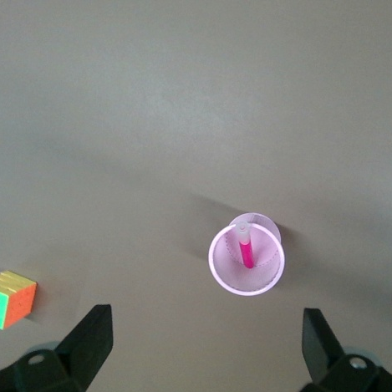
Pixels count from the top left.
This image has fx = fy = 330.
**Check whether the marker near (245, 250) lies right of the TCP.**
Yep.

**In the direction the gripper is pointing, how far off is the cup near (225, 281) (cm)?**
Roughly 23.0 cm ahead of the tips.

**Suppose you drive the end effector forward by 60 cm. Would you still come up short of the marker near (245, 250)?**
Nope.

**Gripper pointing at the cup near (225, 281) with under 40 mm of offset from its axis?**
Nope.

